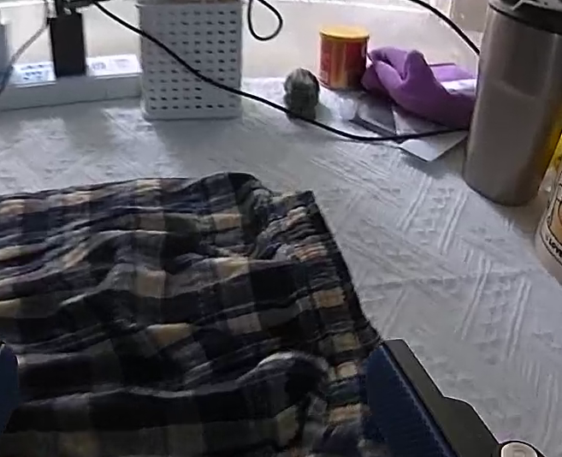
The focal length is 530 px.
farther from lens, the surface at column 281, row 74 or the surface at column 245, row 282: The surface at column 281, row 74
further back: the surface at column 12, row 198 or the surface at column 227, row 427: The surface at column 12, row 198
depth offset the surface at column 456, row 84 relative to the surface at column 257, row 365: 26.1 cm
spatial distance the surface at column 456, row 84 to the surface at column 190, row 73: 26.3 cm
camera range to the surface at column 190, row 73: 46.8 cm
3D distance between the surface at column 12, row 198 and the surface at column 245, row 282: 19.0 cm
